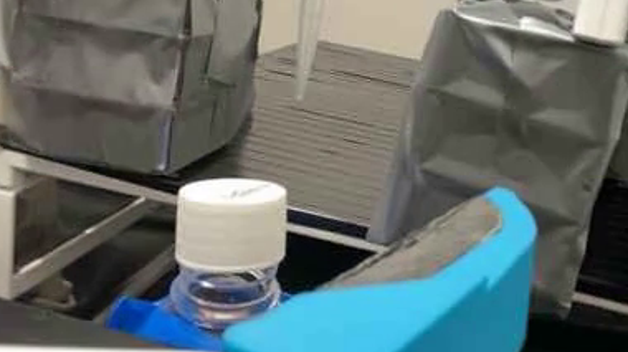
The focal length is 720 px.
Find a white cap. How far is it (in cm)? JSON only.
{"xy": [230, 217], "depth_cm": 26.2}
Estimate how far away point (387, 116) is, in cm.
57.2
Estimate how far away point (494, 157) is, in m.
0.30
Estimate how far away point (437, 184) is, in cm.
31.4
